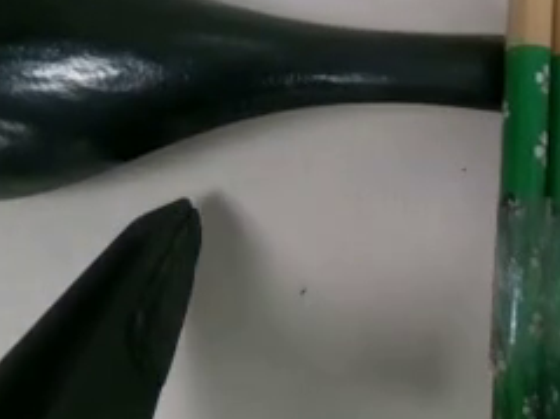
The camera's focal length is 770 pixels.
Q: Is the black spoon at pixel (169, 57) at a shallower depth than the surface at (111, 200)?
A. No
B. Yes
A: B. Yes
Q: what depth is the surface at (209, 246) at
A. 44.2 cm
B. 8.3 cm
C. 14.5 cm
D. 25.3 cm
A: C. 14.5 cm
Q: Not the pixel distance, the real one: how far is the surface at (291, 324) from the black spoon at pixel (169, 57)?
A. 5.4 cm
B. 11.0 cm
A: A. 5.4 cm
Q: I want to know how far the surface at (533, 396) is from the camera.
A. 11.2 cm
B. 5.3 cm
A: A. 11.2 cm
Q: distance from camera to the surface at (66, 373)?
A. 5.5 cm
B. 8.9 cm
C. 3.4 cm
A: B. 8.9 cm
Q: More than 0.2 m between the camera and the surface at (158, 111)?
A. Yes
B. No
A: B. No
